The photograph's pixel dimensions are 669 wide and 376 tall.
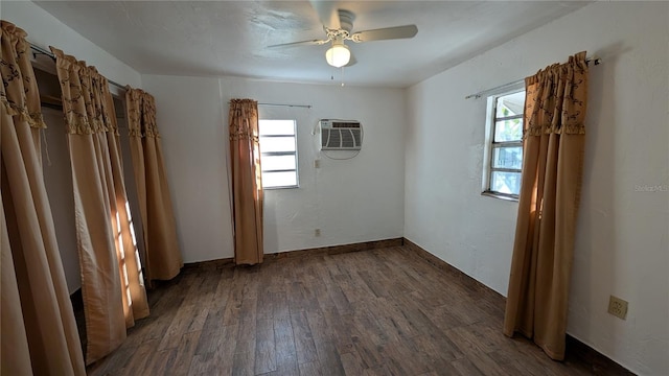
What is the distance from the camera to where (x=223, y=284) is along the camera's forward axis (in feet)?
9.21

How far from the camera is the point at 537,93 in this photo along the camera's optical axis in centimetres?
176

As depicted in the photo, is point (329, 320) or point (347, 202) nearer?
point (329, 320)

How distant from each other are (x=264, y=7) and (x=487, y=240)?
2.62 meters

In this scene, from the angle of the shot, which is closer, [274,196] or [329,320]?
[329,320]

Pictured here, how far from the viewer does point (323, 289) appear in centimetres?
268

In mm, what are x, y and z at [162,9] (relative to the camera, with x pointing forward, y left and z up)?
(1560, 1047, 1085)

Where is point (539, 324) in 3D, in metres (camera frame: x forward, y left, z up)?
(1.82, -1.46, -0.97)

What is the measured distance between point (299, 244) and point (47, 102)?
267cm

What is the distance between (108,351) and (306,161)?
2.47m

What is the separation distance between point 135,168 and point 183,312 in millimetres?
1432

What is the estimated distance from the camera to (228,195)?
3143mm

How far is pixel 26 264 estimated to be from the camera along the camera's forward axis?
4.03 ft

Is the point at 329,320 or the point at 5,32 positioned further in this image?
the point at 329,320

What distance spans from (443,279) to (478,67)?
2187mm

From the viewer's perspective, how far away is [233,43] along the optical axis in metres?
2.04

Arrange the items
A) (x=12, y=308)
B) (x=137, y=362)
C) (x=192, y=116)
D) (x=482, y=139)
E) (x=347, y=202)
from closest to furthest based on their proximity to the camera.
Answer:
1. (x=12, y=308)
2. (x=137, y=362)
3. (x=482, y=139)
4. (x=192, y=116)
5. (x=347, y=202)

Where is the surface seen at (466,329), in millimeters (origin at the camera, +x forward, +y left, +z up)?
(2029, -1047, -1122)

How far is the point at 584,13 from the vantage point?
1.60 meters

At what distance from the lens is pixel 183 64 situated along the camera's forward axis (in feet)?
8.15

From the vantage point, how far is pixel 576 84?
5.15 feet

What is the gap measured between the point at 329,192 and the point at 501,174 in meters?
1.97

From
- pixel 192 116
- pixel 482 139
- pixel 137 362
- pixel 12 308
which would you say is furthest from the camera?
pixel 192 116
